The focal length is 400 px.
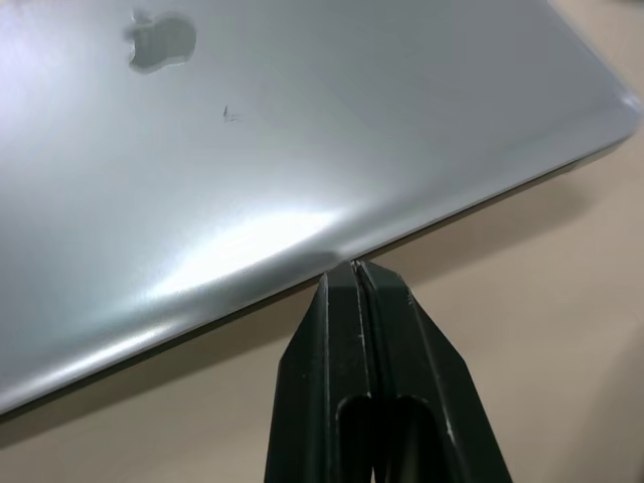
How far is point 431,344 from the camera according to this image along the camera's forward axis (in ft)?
0.219

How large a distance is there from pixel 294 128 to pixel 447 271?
0.064 metres

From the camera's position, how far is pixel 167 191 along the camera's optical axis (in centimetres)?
10.9

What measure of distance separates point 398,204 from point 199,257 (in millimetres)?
55

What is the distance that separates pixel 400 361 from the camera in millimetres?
63

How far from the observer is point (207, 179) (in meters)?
0.110

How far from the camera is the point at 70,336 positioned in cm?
9.8

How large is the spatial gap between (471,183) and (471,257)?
2.6 cm

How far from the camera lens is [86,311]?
0.329 ft

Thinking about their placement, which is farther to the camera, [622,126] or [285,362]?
[622,126]

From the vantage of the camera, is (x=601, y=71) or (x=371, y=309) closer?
(x=371, y=309)

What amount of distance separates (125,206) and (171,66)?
4.8 centimetres

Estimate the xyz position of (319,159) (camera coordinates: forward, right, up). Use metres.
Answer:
(0.113, -0.001, 0.023)

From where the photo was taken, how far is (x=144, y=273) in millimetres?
102

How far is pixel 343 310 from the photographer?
0.073 meters

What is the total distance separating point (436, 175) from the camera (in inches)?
4.37

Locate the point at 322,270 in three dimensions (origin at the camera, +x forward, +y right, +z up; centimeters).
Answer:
(10.1, 0.0, -0.8)

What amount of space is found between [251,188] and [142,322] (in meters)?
0.044

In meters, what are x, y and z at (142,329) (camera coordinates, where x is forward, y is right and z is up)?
(0.098, -0.045, -0.022)
